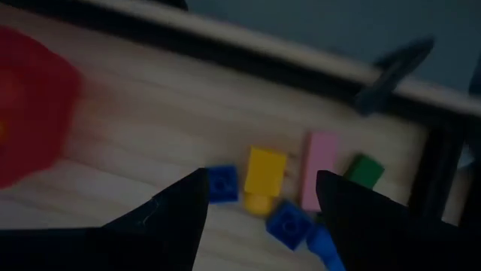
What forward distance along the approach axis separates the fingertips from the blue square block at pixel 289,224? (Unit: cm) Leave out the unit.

8.6

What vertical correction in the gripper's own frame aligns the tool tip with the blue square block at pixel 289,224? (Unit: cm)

9.9 down

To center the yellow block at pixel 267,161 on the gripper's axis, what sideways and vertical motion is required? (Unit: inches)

0.4 right; 1.4 down

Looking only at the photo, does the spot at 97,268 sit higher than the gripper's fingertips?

no

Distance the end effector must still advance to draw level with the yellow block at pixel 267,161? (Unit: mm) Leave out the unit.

91

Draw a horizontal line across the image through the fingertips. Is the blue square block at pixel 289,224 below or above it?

below

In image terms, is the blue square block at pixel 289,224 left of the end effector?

no

